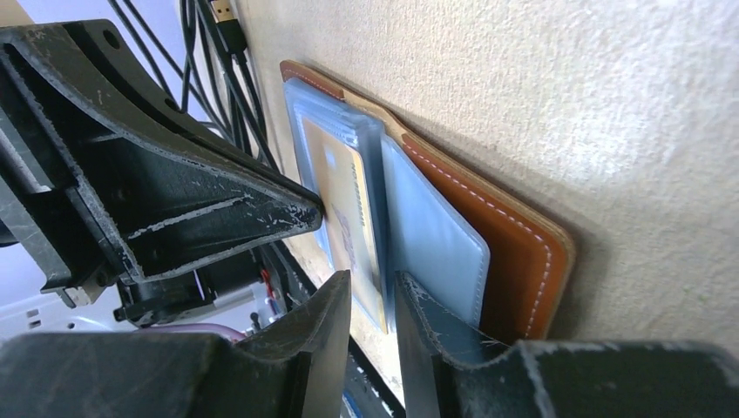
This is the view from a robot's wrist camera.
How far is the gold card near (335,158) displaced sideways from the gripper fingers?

14 mm to the left

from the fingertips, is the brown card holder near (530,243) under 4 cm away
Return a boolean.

False

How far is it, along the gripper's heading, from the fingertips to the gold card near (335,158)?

34 mm

